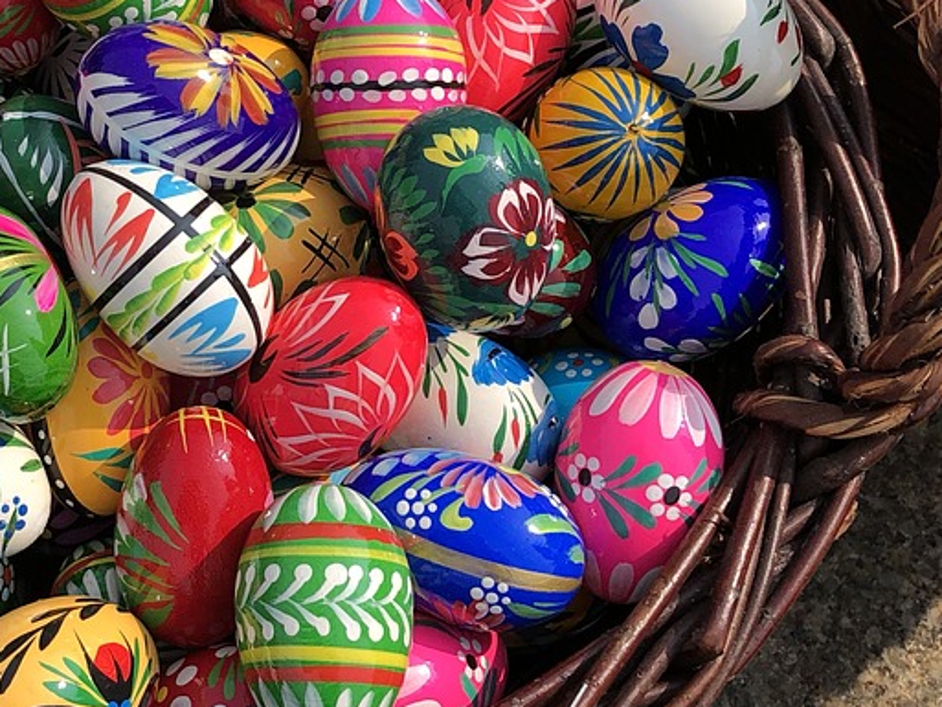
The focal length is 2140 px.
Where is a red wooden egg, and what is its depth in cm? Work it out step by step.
Pixel: (188, 524)
Opposite edges: (169, 643), (206, 408)
Span in the image = √((206 - 169)² + (643 - 408)²) = 238 px
Real span ≈ 5.3 cm
Distance from the camera = focal length × real span / span in the image = 2140 × 5.3 / 238 = 47.7 cm
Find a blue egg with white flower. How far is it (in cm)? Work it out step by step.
Pixel: (474, 538)
Opposite edges: (355, 463), (575, 601)
Span in the image = √((575 - 355)² + (601 - 463)²) = 260 px
Real span ≈ 5.8 cm
Distance from the camera = focal length × real span / span in the image = 2140 × 5.8 / 260 = 47.7 cm
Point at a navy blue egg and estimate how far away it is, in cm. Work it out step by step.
Pixel: (691, 272)
Opposite edges: (612, 342), (773, 199)
Span in the image = √((773 - 612)² + (342 - 199)²) = 215 px
Real span ≈ 5.2 cm
Distance from the camera = focal length × real span / span in the image = 2140 × 5.2 / 215 = 51.8 cm
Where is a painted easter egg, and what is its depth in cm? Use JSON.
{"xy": [324, 617], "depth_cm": 44.2}
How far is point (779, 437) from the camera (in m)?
0.47
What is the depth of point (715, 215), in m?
0.51
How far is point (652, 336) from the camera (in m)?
0.51
